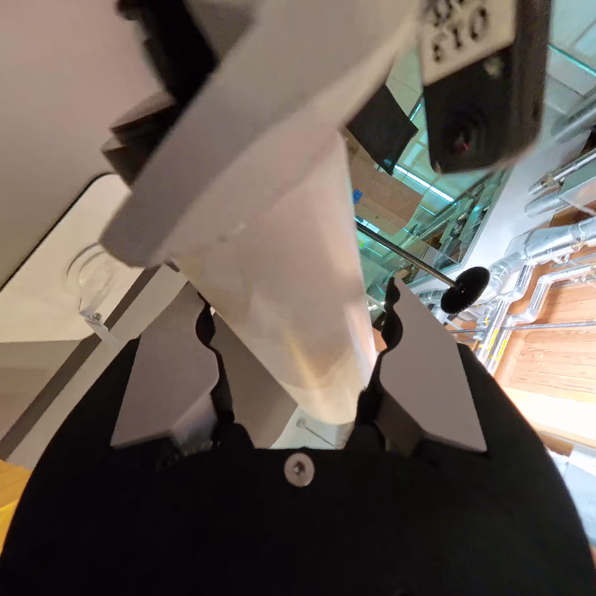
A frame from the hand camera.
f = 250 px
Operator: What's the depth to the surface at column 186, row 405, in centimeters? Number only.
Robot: 6.5
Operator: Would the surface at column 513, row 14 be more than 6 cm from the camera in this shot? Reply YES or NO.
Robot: YES
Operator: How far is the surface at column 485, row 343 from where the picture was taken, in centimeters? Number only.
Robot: 266.3
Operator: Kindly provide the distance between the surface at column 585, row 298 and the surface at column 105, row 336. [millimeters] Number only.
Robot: 4020
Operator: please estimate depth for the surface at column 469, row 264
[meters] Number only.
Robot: 3.131
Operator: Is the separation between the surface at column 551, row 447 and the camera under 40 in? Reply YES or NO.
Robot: NO
